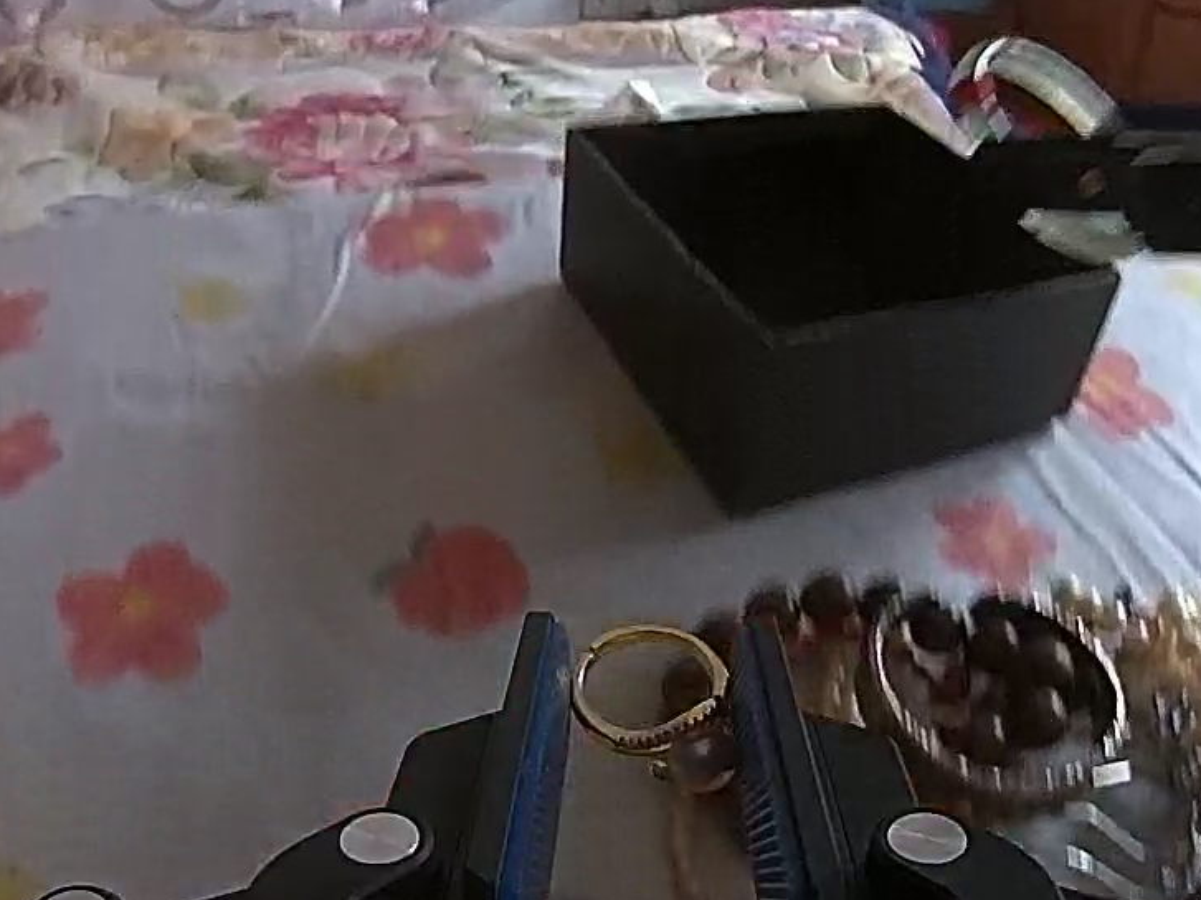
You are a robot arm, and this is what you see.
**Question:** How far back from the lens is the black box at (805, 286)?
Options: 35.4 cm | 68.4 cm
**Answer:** 35.4 cm

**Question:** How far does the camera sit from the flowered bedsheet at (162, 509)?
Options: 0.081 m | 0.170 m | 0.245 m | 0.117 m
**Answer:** 0.245 m

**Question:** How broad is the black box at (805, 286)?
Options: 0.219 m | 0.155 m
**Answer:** 0.155 m

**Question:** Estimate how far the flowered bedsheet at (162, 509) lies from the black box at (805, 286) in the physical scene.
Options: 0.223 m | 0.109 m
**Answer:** 0.223 m

